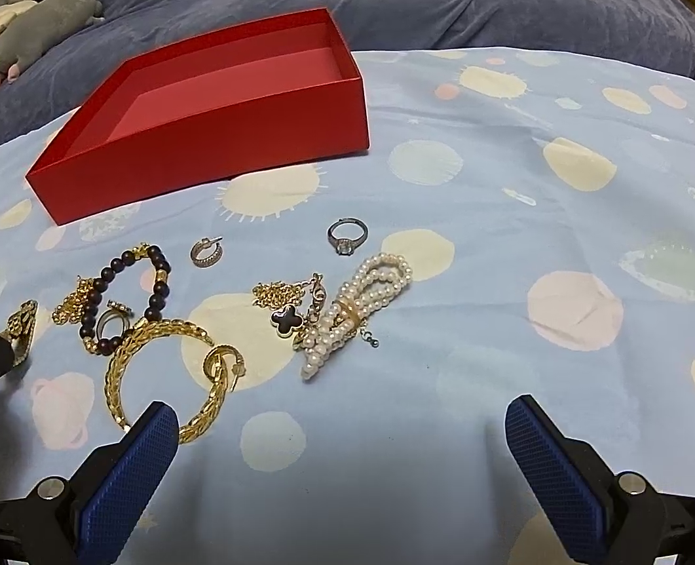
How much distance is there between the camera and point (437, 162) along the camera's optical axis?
237mm

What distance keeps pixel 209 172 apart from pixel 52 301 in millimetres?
129

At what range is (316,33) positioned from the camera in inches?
14.92

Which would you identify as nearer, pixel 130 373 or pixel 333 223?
pixel 130 373

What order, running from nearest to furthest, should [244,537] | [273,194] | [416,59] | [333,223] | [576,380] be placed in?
[244,537] < [576,380] < [333,223] < [273,194] < [416,59]

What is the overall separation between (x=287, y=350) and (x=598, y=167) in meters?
0.211

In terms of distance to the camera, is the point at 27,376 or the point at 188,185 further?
the point at 188,185

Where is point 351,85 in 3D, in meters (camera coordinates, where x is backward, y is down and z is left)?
(-0.211, -0.112, -0.003)

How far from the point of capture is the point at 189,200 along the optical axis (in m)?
0.239

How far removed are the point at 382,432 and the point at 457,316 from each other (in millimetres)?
59

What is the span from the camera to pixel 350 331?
16.2 centimetres

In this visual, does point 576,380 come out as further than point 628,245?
No

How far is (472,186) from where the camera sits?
8.68 inches

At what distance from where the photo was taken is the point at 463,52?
37.3 centimetres

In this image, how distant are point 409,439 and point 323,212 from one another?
129 mm

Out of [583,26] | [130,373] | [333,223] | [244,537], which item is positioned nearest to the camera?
[244,537]

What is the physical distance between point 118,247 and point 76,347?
0.071 meters

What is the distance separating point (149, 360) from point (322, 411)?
0.278ft

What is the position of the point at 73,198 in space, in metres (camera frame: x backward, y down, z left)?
(-0.232, -0.060, 0.193)

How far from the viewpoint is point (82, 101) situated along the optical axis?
76.6cm

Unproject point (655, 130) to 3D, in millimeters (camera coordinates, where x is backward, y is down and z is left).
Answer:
(-253, -130, -265)

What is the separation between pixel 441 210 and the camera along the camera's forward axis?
0.688ft

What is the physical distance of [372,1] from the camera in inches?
26.44
